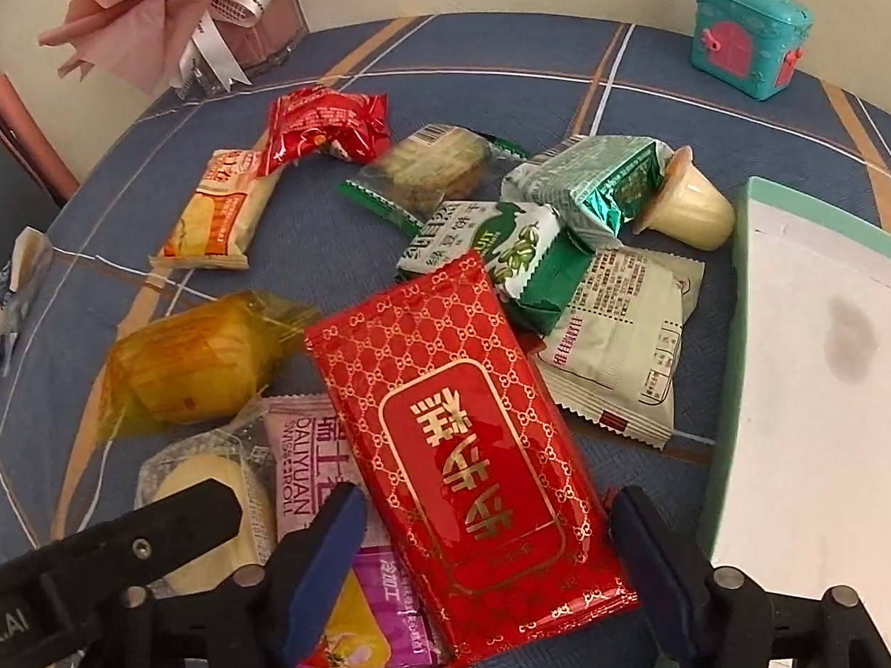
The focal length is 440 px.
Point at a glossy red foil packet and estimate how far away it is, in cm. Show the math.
Location: (462, 445)
Endpoints: (377, 507), (563, 423)
Size in pixels = sqrt((563 - 377)**2 + (507 - 423)**2) = 204 px
Real size ~ 5.6 cm
Depth = focal length * real size / size in pixels = 440 * 5.6 / 204 = 12.1 cm
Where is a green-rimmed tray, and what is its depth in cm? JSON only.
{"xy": [835, 347], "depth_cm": 14.6}
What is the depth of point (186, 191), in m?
0.258
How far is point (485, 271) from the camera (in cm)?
12.7
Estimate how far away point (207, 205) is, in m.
0.194
